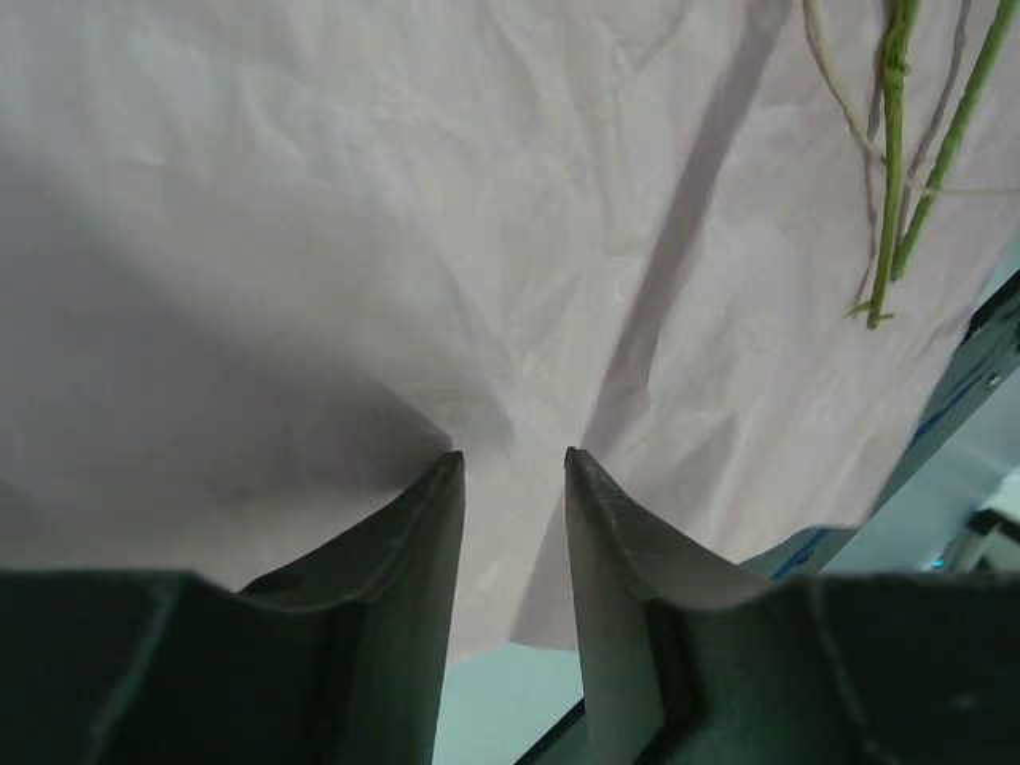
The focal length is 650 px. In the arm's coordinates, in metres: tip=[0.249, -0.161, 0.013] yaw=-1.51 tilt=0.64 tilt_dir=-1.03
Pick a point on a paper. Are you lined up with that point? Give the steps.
Paper: at (324, 243)
Going straight down, the gripper lands at: (468, 441)
Error right in the picture ≈ -0.027 m
Error up in the picture ≈ 0.056 m
Picture right, in the arm's axes = (cos(yaw), sin(yaw)) = (cos(-1.51), sin(-1.51)) = (0.061, -0.998)
Picture up, in the arm's axes = (-sin(yaw), cos(yaw)) = (0.998, 0.061)
Move = error right × picture right + error up × picture up = -0.027 × (0.061, -0.998) + 0.056 × (0.998, 0.061) = (0.054, 0.030) m
New position = tip + move = (0.249, -0.161) + (0.054, 0.030) = (0.303, -0.131) m
Distance to move = √(0.054² + 0.030²) = 0.062 m
Lined up (within 0.02 m)? 0.062 ≥ 0.02, so no
